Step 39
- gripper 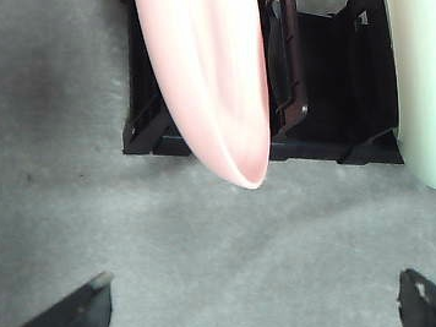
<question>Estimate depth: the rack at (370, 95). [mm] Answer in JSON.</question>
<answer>{"result_mm": 392}</answer>
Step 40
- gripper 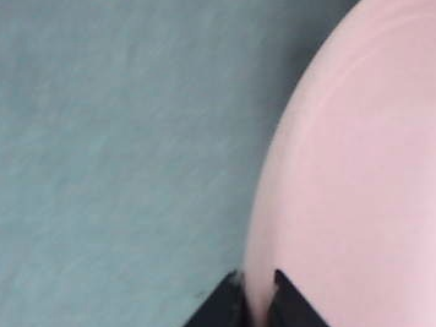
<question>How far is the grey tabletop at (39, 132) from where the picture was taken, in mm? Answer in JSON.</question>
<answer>{"result_mm": 411}</answer>
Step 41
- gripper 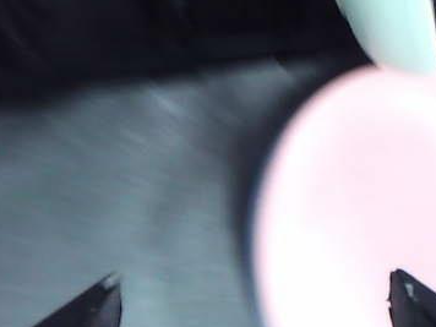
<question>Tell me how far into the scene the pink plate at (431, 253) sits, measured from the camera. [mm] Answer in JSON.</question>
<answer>{"result_mm": 301}</answer>
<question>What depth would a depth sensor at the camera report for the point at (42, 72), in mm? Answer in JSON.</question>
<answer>{"result_mm": 243}</answer>
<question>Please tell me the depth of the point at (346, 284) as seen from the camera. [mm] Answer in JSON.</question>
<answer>{"result_mm": 285}</answer>
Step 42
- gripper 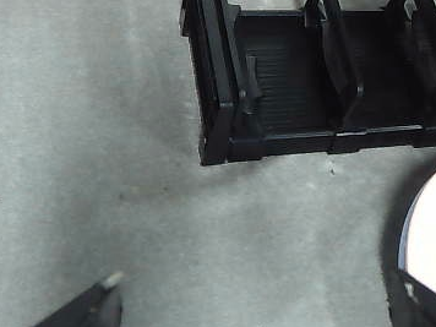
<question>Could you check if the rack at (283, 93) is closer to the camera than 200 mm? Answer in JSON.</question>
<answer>{"result": false}</answer>
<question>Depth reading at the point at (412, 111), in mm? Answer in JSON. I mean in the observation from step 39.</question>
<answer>{"result_mm": 305}</answer>
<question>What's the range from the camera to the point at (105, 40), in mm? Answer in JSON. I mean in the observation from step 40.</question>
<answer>{"result_mm": 413}</answer>
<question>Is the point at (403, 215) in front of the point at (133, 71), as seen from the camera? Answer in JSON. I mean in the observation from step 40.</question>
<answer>{"result": true}</answer>
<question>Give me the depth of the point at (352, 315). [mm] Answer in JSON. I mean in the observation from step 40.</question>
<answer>{"result_mm": 167}</answer>
